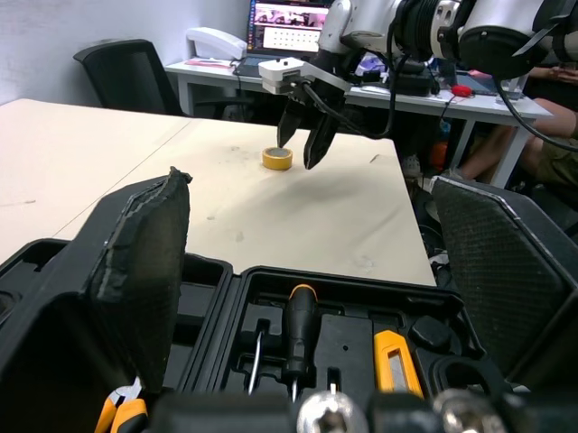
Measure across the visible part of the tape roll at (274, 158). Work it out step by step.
Actual span ≈ 4.5 cm
Edges: (262, 158), (292, 158)
Span in the image = 292 - 262 = 30 px
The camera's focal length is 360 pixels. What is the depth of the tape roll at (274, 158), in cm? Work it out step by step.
Distance from the camera = focal length · actual span / span in the image = 360 · 4.5 / 30 = 54.0 cm
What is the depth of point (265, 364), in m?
0.241
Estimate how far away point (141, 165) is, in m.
0.544
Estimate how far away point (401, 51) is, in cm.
39.1
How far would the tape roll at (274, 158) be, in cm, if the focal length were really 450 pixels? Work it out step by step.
Distance from the camera = focal length · actual span / span in the image = 450 · 4.5 / 30 = 67.5 cm
